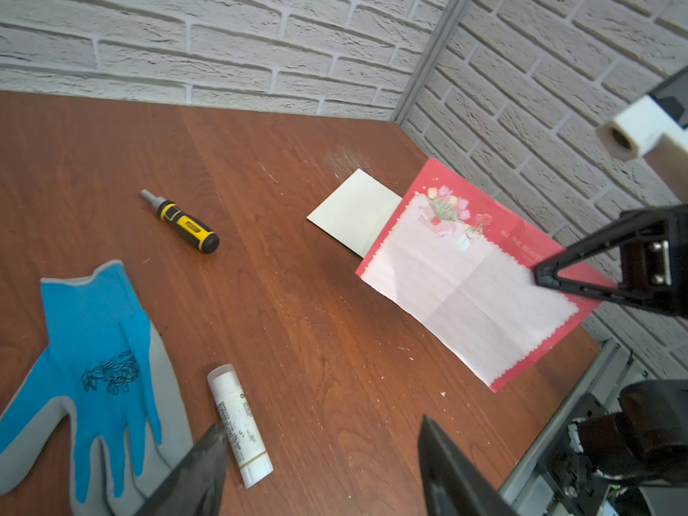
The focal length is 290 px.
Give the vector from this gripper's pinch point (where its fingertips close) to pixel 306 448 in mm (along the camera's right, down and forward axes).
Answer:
(-30, 122, 187)

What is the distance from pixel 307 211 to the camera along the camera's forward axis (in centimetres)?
48.9

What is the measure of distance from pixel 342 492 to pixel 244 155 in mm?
481

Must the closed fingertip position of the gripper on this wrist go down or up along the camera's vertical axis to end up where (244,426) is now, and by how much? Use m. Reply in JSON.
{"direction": "down", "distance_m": 0.085}

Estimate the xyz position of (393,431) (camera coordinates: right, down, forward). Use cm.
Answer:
(5.5, 18.4, 32.7)

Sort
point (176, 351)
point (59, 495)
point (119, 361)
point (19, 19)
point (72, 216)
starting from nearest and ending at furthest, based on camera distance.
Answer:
point (59, 495), point (119, 361), point (176, 351), point (72, 216), point (19, 19)

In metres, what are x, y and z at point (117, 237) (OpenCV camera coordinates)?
(-0.268, -0.023, 0.324)

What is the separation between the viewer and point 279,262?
0.401 metres

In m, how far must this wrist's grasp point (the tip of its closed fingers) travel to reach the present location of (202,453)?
0.036

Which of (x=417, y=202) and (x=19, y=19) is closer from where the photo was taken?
(x=417, y=202)

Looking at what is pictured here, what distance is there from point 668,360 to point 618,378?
11.2cm

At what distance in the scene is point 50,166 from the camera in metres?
0.343

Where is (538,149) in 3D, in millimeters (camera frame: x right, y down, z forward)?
(421, -218, 673)

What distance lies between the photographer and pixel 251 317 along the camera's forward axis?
0.335 meters

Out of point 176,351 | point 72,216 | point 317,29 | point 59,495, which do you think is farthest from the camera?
point 317,29

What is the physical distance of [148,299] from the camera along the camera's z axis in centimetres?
29.8

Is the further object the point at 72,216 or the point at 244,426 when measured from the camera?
the point at 72,216

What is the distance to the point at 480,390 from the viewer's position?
0.415 metres

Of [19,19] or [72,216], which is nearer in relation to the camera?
[72,216]

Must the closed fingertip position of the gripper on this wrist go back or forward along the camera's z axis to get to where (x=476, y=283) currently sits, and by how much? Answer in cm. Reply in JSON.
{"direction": "forward", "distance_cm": 17.1}

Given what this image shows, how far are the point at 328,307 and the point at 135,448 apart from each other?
9.44 inches

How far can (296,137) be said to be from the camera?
61.3 cm

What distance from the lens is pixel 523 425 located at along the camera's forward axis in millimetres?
409

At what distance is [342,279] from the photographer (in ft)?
1.406

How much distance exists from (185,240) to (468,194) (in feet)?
1.068

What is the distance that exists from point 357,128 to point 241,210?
0.447 metres

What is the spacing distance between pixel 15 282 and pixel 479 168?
34.21 inches
